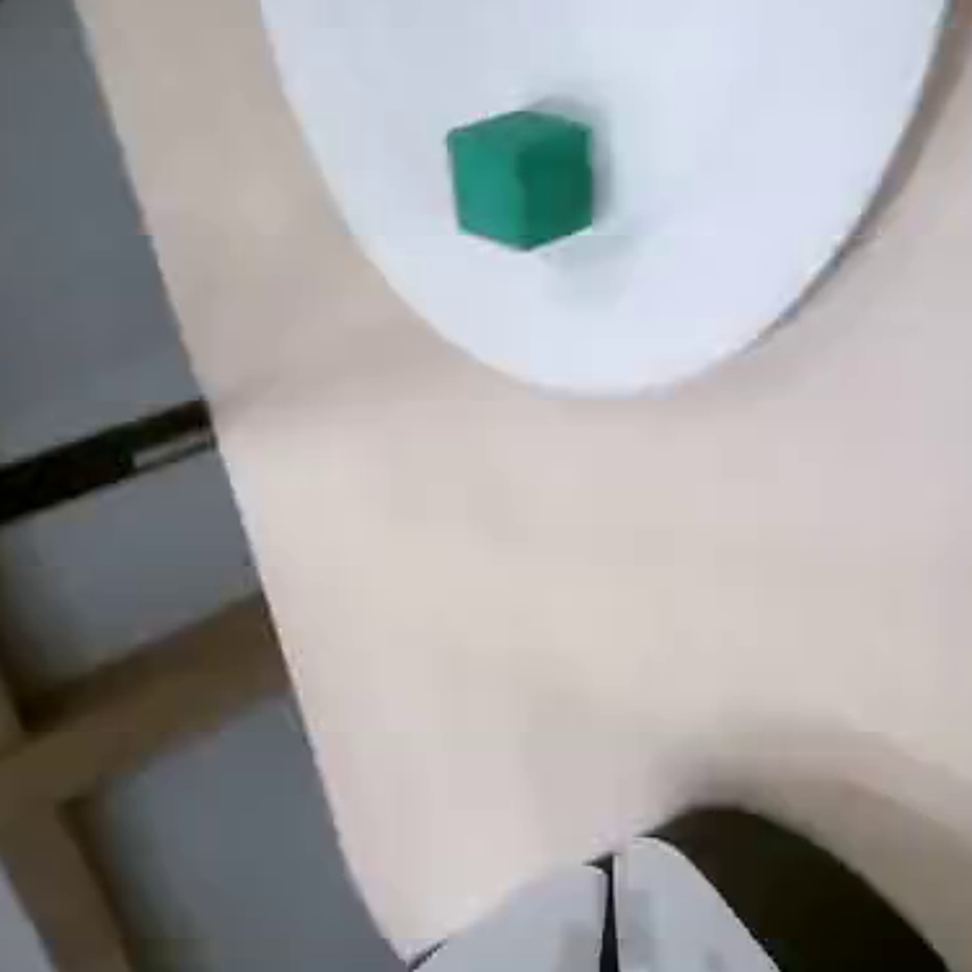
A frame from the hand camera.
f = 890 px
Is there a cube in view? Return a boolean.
true

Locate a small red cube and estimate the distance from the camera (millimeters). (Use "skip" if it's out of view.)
skip

